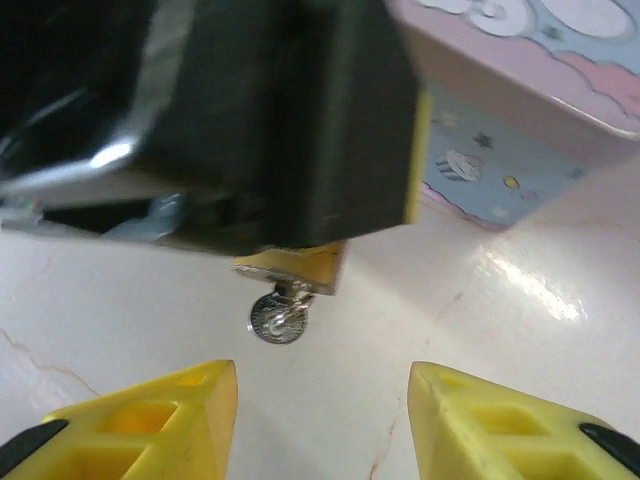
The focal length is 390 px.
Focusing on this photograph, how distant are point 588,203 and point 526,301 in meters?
0.06

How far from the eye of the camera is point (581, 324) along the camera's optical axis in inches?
6.22

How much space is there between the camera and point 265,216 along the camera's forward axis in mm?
62

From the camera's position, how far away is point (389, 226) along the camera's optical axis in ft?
0.27

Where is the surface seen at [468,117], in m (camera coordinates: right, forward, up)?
(0.047, 0.120, 0.037)

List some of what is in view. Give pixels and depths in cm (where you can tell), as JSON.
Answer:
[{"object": "brass padlock", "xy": [296, 268], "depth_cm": 10.3}, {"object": "silver key", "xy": [277, 318]}]

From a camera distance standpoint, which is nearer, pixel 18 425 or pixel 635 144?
pixel 635 144

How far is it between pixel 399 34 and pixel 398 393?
0.395 feet

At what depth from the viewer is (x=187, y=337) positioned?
14.9 centimetres

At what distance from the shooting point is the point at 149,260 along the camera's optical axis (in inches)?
6.19

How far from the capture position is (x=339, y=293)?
157 mm

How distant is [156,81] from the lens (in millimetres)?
39

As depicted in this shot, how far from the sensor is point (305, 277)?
0.10 metres

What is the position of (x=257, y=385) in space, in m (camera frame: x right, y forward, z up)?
(-0.022, 0.144, -0.054)

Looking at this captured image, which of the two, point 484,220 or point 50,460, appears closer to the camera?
point 50,460

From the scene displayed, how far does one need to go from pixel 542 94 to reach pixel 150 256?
5.71 inches

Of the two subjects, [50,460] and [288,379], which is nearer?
[50,460]
